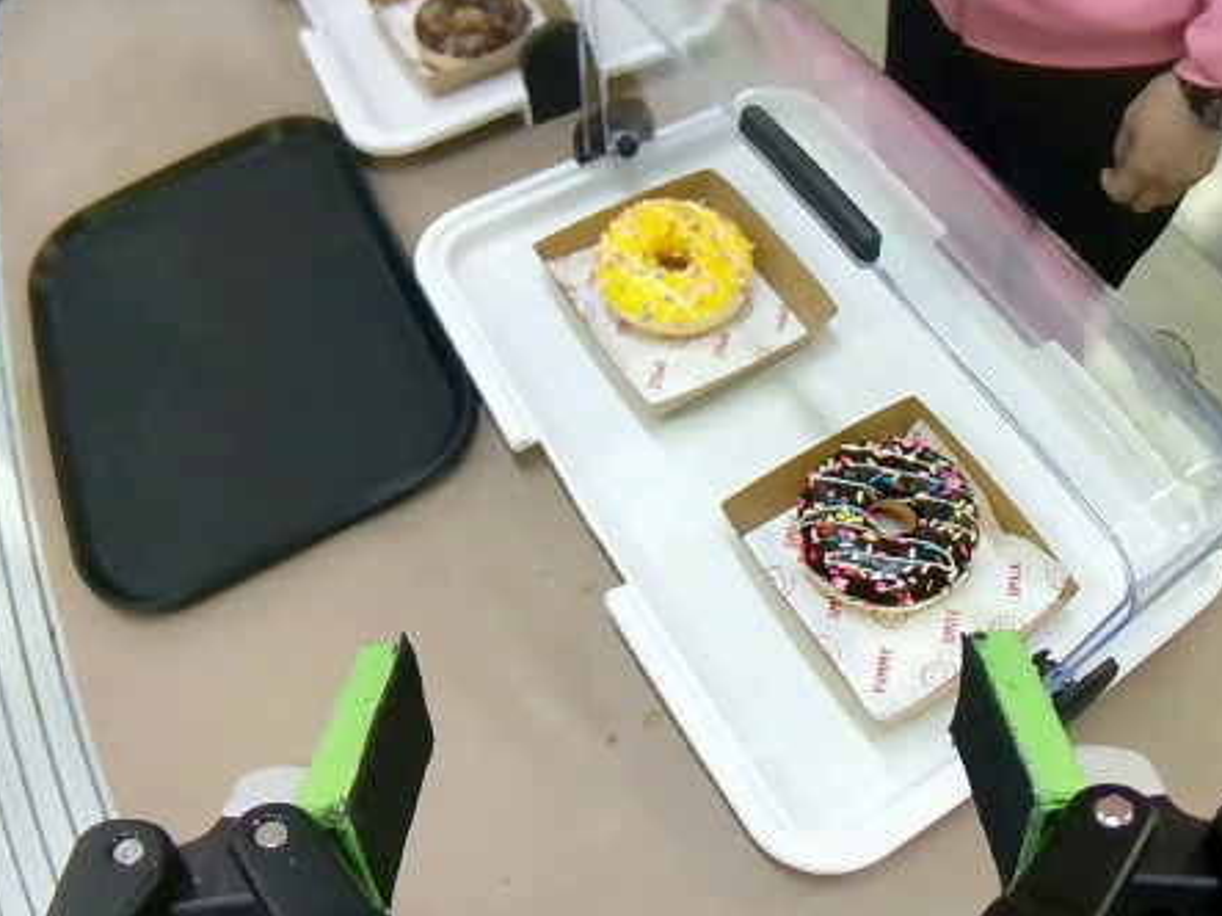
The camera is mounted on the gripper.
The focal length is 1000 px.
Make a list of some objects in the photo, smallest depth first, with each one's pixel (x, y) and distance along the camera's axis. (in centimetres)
white plastic tray: [820, 784], 44.1 cm
chocolate sprinkle donut: [886, 522], 49.0 cm
cardboard food tray: [751, 511], 51.4 cm
yellow frosted donut: [666, 266], 60.2 cm
cardboard food tray: [776, 263], 60.8 cm

